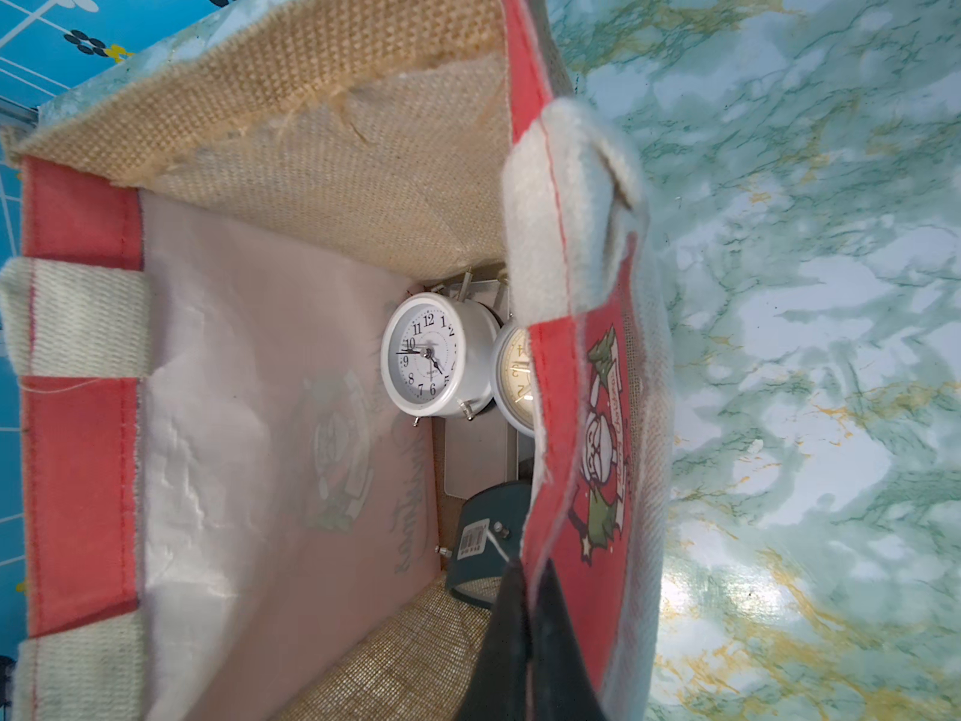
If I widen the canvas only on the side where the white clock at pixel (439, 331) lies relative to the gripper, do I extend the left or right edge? Left
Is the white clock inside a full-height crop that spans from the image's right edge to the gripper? No
